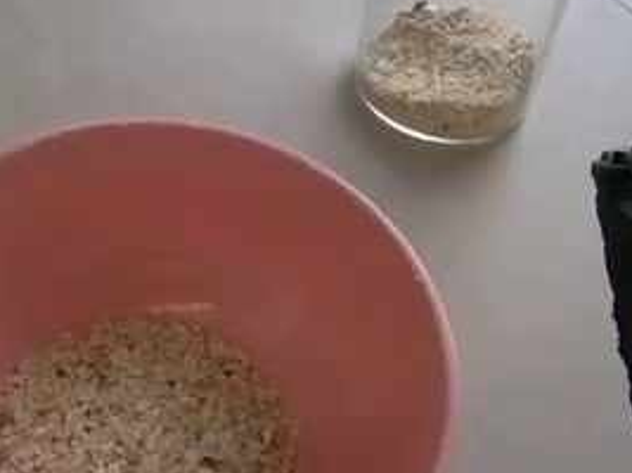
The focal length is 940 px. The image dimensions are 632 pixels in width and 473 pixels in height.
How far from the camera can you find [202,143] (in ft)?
0.795

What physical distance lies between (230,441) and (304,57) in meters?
0.158

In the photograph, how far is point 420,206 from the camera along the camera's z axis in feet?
1.018

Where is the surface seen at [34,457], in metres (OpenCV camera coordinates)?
(-0.069, 0.054, 0.231)

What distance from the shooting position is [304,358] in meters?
0.246

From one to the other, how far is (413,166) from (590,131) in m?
0.068

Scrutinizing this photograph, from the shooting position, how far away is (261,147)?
0.239 metres

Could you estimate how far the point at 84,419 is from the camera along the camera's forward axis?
23.7cm

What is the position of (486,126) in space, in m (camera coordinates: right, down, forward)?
(0.057, -0.038, 0.328)

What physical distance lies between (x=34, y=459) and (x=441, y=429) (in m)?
0.100

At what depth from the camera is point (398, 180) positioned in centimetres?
31.7

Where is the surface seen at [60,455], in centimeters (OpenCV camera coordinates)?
(-6.3, 5.4, 23.1)

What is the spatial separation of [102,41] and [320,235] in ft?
0.468

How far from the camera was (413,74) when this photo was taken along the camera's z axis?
31.7 centimetres

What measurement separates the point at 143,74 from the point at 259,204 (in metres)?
0.107

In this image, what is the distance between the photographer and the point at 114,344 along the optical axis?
0.254 meters

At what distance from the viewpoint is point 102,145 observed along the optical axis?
248mm

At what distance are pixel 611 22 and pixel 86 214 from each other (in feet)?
0.764
